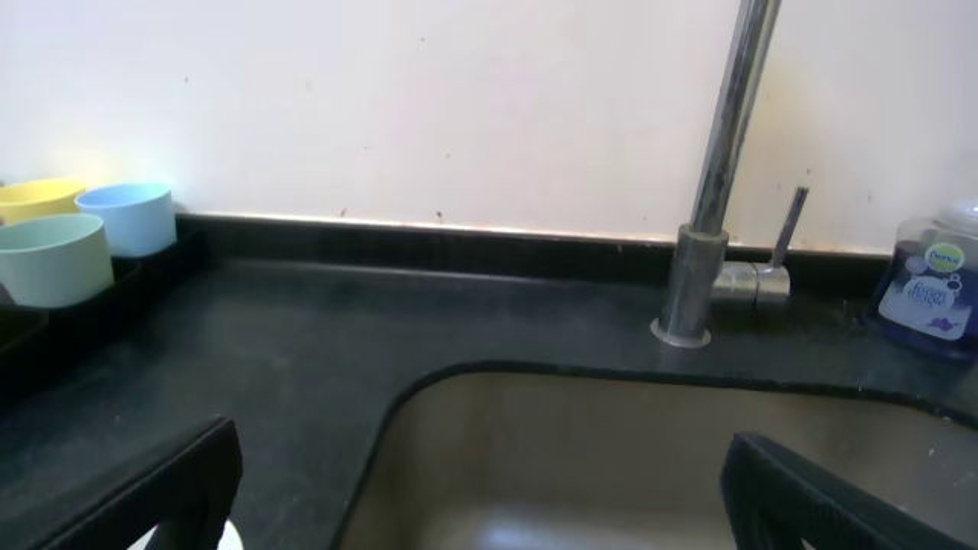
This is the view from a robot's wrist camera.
1. With 0.4 m more along my pointing direction, would I still be short of the faucet? Write 1 for yes and 0 for no.
0
2. Does reaching the faucet mean moving the hand left or right?
right
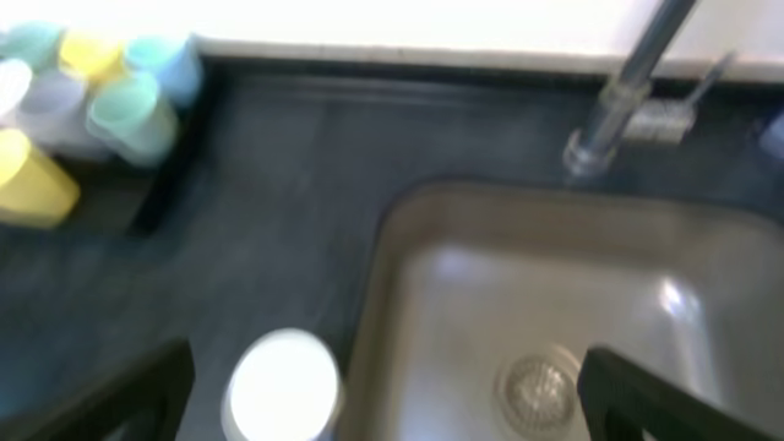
3. With 0.2 m more along my pointing direction, would I still be short of the faucet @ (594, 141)? Write 1 for yes and 0 for no.
1
4. Does reaching the faucet mean moving the hand left or right?
right
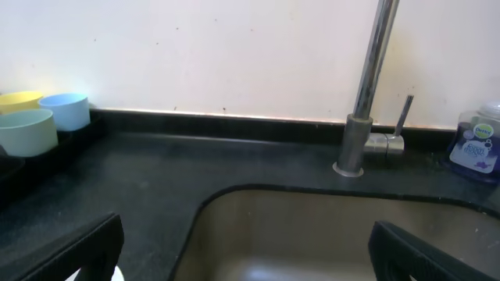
5. With 0.2 m more along my pointing direction, would I still be short of the faucet? Write 1 for yes and 0 for no.
1
6. Does reaching the faucet mean moving the hand left or right?
right
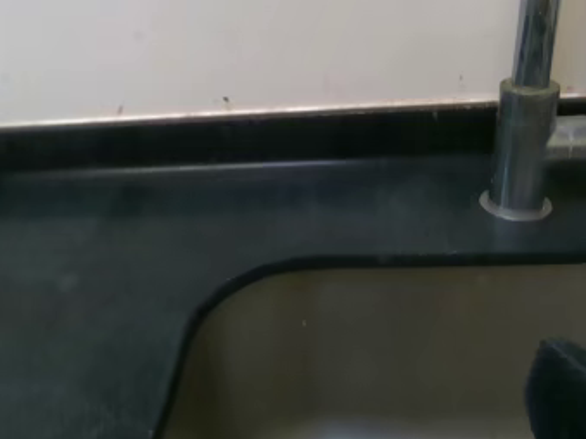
7. With 0.56 m more along my pointing direction, would I still be short of the faucet? Write 1 for yes and 0 for no.
0
8. Does reaching the faucet mean moving the hand left or right?
right
